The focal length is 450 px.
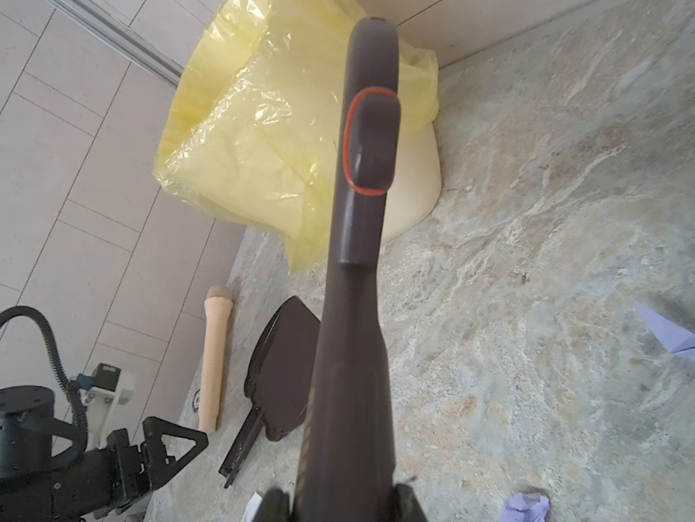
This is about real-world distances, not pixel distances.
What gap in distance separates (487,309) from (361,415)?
0.352 m

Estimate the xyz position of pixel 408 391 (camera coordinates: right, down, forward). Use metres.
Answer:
(0.061, 0.125, 0.459)

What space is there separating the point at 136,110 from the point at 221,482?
0.640m

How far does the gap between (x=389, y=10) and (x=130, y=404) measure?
760 millimetres

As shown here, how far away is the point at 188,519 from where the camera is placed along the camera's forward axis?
65.4cm

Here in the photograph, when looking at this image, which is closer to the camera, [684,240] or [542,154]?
[684,240]

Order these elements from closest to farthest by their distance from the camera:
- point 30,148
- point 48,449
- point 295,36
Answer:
point 295,36 < point 48,449 < point 30,148

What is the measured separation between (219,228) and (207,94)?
432 mm

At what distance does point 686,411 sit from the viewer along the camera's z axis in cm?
29.8

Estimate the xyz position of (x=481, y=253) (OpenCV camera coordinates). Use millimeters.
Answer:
(134, -6, 459)

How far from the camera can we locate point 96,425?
49.3cm

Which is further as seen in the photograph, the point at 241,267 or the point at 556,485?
the point at 241,267

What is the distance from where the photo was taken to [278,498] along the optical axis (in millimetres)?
88

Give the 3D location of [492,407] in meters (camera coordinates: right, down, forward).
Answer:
(0.123, 0.118, 0.389)

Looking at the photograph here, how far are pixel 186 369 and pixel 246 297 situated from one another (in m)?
0.229

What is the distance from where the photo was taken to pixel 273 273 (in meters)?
0.752

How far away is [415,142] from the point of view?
48.4 cm

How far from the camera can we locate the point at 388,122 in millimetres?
116

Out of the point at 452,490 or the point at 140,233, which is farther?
the point at 140,233

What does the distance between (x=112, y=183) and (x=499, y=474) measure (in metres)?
0.771

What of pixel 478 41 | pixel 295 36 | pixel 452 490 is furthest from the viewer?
pixel 478 41

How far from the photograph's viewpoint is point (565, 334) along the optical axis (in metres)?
0.370

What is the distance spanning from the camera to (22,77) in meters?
0.721
